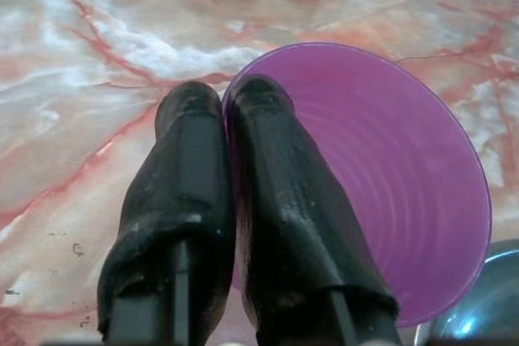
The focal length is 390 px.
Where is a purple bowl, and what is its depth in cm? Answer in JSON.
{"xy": [383, 167], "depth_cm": 14.1}
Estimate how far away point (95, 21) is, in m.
0.338
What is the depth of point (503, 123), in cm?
30.7
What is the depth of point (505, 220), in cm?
23.7
